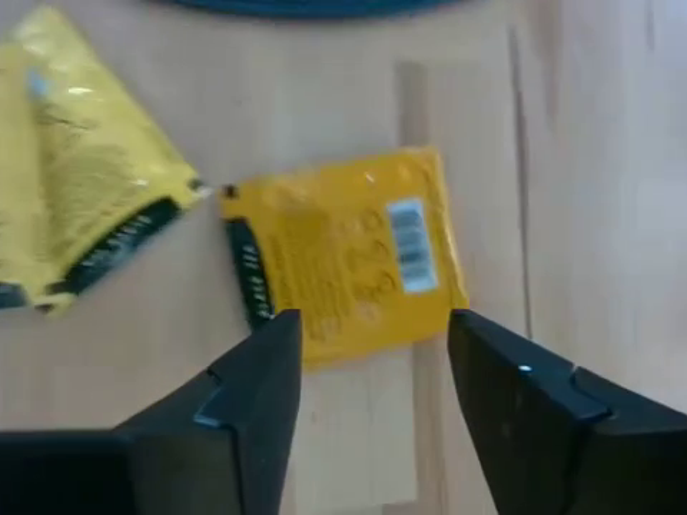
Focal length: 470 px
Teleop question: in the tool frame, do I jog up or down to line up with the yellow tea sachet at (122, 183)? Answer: Up.
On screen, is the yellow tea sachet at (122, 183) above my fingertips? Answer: Yes.
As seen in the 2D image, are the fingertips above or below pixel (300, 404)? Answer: Above.
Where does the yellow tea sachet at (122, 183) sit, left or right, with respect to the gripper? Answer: Left.
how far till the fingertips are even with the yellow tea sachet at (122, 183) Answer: 4.9 centimeters.
